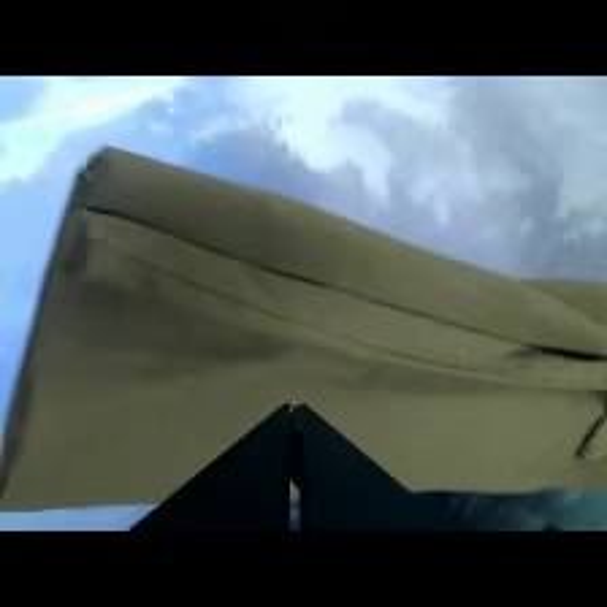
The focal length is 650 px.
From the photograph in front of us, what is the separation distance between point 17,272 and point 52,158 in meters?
0.057

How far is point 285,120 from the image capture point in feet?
1.198

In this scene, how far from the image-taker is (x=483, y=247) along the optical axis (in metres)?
0.465

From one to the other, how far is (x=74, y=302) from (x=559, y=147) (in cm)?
36.5

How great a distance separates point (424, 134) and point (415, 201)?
0.043 metres

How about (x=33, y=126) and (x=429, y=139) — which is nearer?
(x=33, y=126)

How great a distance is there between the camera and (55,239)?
317 mm

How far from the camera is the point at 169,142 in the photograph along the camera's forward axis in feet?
1.099

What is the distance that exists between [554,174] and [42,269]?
1.213 feet

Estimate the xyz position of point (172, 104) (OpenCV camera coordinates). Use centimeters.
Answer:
(-5.7, -10.8, 33.2)

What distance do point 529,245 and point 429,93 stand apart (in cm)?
15.0

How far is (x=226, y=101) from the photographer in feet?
1.133

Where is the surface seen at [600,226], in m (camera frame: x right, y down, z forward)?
(0.256, -0.073, 0.525)

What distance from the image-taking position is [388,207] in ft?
1.359

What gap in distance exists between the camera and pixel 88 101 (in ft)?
1.021

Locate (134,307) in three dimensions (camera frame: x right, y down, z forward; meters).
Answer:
(-0.076, -0.004, 0.333)

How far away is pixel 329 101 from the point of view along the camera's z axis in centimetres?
37.6

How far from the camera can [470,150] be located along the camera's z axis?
1.437ft

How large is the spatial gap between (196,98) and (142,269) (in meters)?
0.093
